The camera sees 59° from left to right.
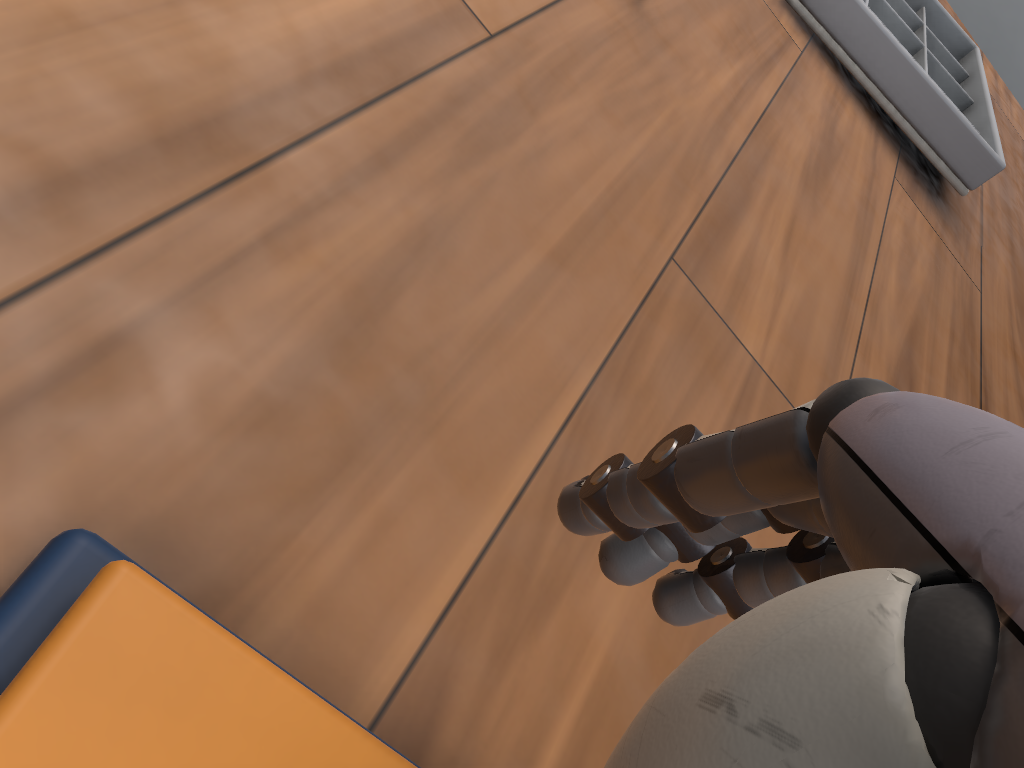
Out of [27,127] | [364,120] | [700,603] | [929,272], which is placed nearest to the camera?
[700,603]

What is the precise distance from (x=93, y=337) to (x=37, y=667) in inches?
3.41

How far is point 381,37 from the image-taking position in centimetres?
34.8

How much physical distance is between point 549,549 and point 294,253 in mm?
121

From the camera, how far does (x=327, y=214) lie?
0.936ft

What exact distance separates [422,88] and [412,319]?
0.113 meters

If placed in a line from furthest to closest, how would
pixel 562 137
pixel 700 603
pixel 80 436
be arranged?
pixel 562 137
pixel 80 436
pixel 700 603

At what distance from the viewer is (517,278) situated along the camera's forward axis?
0.338m

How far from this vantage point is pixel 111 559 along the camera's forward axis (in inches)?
7.20

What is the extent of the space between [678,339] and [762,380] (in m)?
0.062

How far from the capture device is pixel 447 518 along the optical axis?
0.863 ft

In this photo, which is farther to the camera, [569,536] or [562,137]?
[562,137]

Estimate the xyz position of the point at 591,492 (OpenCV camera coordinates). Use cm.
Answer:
(1.5, 2.0, 16.8)

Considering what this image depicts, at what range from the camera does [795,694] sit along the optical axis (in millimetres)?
74

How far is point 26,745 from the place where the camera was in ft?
0.484

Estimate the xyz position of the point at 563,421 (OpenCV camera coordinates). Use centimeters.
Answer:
(1.8, 1.3, 31.9)

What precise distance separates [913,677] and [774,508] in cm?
8.5

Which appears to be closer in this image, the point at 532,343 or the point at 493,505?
the point at 493,505

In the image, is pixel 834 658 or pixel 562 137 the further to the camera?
pixel 562 137

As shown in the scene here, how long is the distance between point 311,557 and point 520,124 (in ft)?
0.757

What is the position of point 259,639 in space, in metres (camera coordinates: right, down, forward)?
(-0.059, 0.059, 0.209)

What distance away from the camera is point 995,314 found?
780 mm

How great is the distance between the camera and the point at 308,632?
0.218 meters
